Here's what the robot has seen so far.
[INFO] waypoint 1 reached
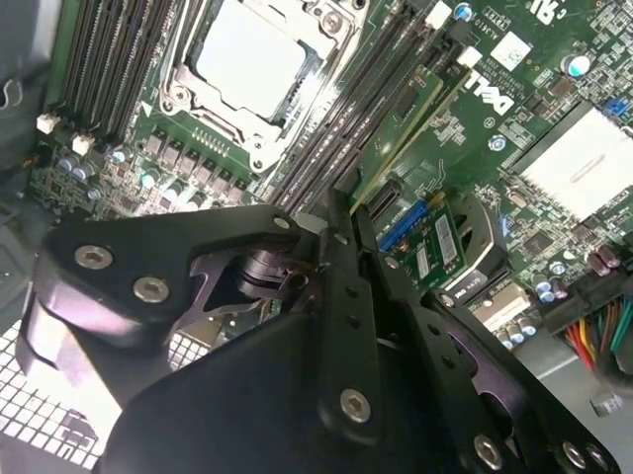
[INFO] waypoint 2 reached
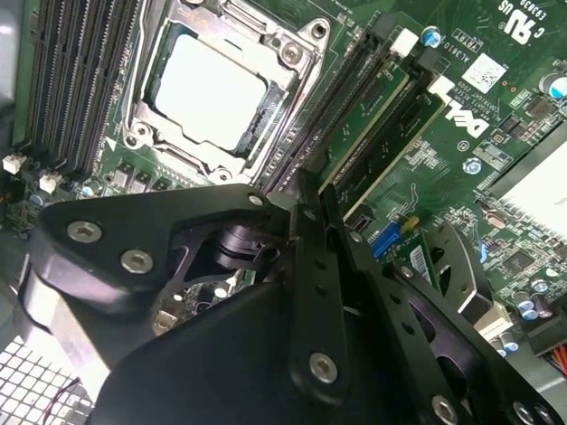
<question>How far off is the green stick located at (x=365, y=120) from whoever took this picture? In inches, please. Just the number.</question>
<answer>6.0</answer>
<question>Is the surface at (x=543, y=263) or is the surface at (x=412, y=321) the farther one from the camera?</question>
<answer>surface at (x=543, y=263)</answer>
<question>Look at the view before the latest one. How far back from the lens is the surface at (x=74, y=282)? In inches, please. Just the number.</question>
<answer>2.7</answer>
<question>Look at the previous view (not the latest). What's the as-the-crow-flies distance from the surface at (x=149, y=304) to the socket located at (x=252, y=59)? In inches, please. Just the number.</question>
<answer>5.7</answer>
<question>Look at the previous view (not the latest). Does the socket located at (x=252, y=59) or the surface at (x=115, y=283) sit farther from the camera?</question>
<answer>socket located at (x=252, y=59)</answer>
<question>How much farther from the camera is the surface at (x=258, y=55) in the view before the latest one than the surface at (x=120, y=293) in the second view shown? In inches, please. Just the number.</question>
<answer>4.4</answer>
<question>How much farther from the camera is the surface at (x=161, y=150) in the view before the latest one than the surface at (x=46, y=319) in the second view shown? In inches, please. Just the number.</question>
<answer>5.7</answer>
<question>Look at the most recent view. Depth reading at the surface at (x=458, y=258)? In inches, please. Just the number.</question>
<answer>5.5</answer>
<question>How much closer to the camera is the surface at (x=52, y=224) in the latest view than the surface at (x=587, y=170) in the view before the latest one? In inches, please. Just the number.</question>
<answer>4.3</answer>
